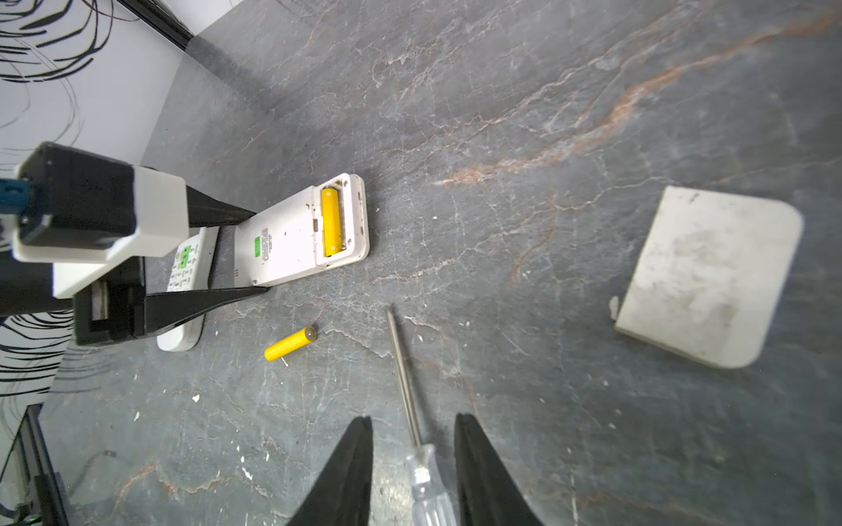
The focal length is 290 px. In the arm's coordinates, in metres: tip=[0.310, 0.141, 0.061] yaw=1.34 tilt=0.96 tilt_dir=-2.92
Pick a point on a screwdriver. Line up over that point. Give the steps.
Screwdriver: at (431, 499)
Spot straight below the gripper: (470, 412)
Offset right in the picture: about -0.023 m
Offset up in the picture: about -0.035 m
Picture right, in the arm's axes = (cos(yaw), sin(yaw)) = (cos(1.34), sin(1.34)) = (0.229, 0.973)
Picture up, in the arm's axes = (-sin(yaw), cos(yaw)) = (-0.973, 0.229)
Move = offset right * picture right + offset up * picture up = -0.023 * (0.229, 0.973) + (-0.035) * (-0.973, 0.229) = (0.029, -0.030) m
New position = tip + move = (0.310, 0.141) + (0.029, -0.030) = (0.339, 0.111) m
Distance to move = sqrt(0.029^2 + (-0.030)^2) = 0.042 m
Lined up already (within 0.02 m)? 0.042 >= 0.02, so no
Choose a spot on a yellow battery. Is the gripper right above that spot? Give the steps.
Yellow battery: at (294, 342)
Spot straight below the gripper: (470, 412)
Offset right in the picture: about -0.117 m
Offset up in the picture: about 0.036 m
Picture right, in the arm's axes = (cos(yaw), sin(yaw)) = (cos(1.34), sin(1.34)) = (0.229, 0.973)
Picture up, in the arm's axes = (-sin(yaw), cos(yaw)) = (-0.973, 0.229)
Move = offset right * picture right + offset up * picture up = -0.117 * (0.229, 0.973) + 0.036 * (-0.973, 0.229) = (-0.062, -0.106) m
New position = tip + move = (0.310, 0.141) + (-0.062, -0.106) = (0.248, 0.035) m
Distance to move = sqrt((-0.062)^2 + (-0.106)^2) = 0.123 m
Lined up (within 0.02 m)? 0.123 >= 0.02, so no
